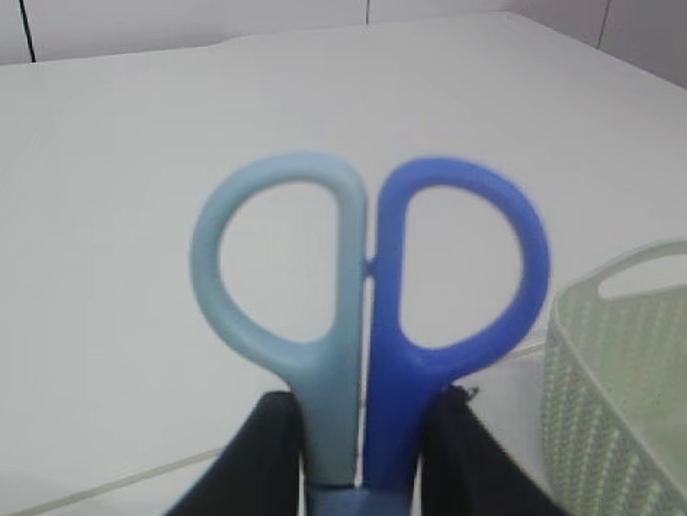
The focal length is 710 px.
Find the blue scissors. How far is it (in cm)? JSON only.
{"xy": [320, 371], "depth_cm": 10.7}
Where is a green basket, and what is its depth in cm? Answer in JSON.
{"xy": [677, 387], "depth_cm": 35.9}
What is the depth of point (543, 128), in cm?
66.1
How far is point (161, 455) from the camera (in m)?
0.33
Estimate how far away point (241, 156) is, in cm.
58.7
